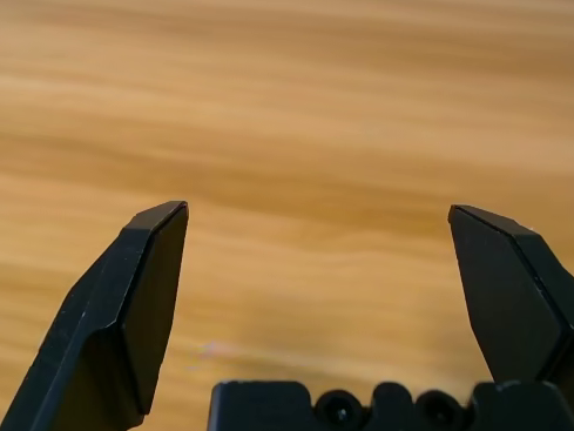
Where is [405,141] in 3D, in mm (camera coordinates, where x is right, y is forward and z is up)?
(75, 291, 47)

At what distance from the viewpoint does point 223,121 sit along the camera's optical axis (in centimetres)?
31.4

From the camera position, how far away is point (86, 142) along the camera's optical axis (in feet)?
0.994

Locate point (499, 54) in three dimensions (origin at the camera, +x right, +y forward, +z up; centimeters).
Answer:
(16.9, 36.3, 12.8)

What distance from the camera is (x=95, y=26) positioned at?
1.400ft

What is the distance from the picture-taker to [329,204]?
0.836 ft

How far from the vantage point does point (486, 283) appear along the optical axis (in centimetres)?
11.1

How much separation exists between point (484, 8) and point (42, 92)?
1.280 ft

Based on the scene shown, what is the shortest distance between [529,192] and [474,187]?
2.9cm

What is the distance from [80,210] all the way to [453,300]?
0.661ft

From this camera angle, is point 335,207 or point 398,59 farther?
point 398,59

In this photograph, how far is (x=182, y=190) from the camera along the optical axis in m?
0.268

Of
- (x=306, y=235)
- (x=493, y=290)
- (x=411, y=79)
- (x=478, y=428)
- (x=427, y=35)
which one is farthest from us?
(x=427, y=35)

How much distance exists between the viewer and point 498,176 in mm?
265

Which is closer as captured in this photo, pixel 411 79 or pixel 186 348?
pixel 186 348

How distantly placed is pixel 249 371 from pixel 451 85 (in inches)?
9.93

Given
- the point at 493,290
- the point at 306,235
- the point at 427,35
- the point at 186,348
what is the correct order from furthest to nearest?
the point at 427,35
the point at 306,235
the point at 186,348
the point at 493,290

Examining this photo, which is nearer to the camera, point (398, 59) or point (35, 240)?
point (35, 240)

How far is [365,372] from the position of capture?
189mm

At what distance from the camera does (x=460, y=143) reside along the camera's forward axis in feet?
0.943

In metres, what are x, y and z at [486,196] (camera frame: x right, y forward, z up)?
(0.109, 0.254, 0.010)

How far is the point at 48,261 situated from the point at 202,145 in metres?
0.115

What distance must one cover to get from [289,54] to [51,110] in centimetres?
18.8
